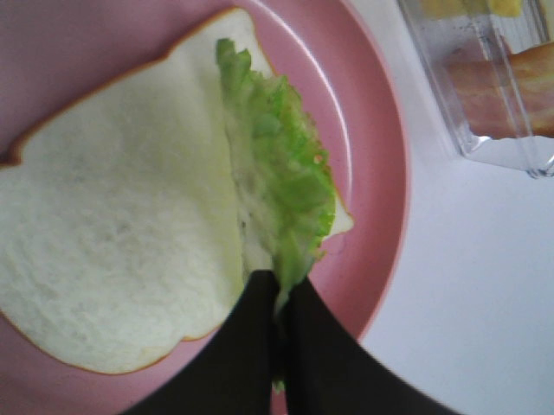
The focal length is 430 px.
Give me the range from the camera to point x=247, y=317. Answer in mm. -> 90
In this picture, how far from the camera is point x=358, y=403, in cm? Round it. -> 6
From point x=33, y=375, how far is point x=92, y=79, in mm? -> 111
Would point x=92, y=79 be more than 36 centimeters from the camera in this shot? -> No.
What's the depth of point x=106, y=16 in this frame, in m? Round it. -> 0.16
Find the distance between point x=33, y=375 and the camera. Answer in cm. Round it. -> 16
